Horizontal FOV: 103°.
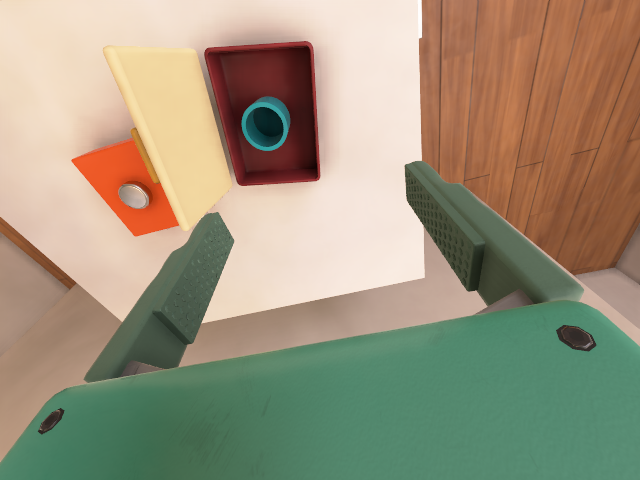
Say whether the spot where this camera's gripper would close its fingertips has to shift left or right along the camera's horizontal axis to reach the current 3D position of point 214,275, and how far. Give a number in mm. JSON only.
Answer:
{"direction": "left", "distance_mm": 48}

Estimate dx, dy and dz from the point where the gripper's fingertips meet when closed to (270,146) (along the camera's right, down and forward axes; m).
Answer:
(-0.059, -0.101, 0.182)

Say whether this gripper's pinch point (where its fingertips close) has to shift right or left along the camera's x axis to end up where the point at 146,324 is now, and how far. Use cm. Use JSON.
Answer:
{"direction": "left", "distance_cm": 5.4}

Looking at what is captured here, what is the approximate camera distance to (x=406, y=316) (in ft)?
2.804

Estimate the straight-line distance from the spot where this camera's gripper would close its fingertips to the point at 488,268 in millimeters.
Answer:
92

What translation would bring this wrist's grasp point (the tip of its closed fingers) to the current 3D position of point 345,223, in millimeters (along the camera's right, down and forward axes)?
(51, -11, 324)

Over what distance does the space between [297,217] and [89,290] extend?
48.2cm

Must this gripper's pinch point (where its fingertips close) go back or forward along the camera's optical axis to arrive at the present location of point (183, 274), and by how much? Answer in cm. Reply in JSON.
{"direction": "back", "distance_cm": 4.0}

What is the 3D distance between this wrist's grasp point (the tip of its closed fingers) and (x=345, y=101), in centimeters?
27.3

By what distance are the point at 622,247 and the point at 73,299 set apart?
11.256ft

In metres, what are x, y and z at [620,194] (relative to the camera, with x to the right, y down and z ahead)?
(1.683, -0.255, 1.426)

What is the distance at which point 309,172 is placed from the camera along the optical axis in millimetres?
386

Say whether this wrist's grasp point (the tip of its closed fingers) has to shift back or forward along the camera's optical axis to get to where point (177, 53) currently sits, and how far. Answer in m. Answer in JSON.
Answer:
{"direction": "forward", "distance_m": 0.101}

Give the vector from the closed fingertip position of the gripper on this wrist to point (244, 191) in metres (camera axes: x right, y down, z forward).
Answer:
(-0.122, -0.062, 0.280)

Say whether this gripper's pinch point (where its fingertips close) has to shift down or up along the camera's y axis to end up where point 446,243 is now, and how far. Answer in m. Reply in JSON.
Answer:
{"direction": "down", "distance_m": 0.021}

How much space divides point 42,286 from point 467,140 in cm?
253.9

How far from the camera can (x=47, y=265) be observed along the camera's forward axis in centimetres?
156.9

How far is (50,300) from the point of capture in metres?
1.575

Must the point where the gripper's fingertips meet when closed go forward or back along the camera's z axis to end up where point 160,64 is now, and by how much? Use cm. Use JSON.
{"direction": "forward", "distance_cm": 8.0}

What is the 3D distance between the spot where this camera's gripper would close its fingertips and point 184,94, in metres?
0.216
